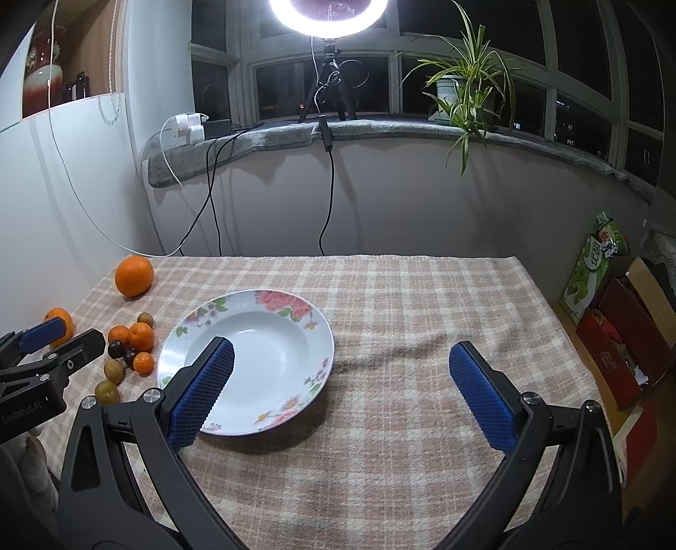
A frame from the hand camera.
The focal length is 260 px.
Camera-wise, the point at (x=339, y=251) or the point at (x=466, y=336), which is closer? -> the point at (x=466, y=336)
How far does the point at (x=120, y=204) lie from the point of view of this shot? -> 44.0cm
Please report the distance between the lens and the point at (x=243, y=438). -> 17.5cm
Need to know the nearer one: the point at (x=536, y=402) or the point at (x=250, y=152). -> the point at (x=536, y=402)
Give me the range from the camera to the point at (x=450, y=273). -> 35.9cm
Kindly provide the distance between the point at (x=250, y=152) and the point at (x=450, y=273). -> 41.1cm
